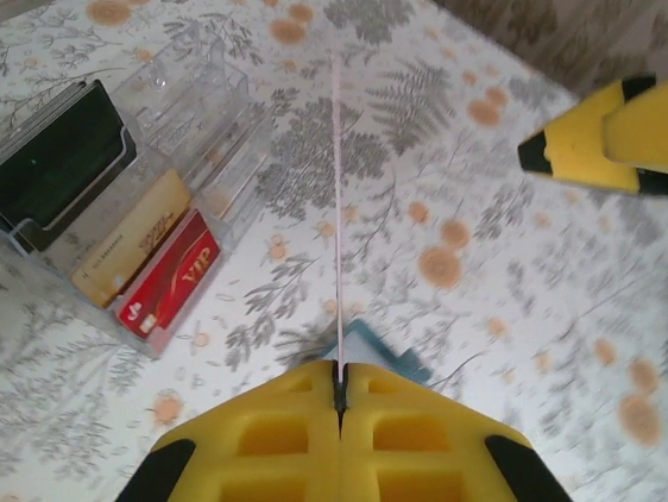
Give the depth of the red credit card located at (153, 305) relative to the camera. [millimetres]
around 292 mm
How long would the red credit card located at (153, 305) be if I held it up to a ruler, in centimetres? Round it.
around 8 cm
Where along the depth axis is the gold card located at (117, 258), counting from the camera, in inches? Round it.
around 11 in
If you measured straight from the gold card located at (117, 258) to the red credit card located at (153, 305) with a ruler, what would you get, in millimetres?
around 38 mm
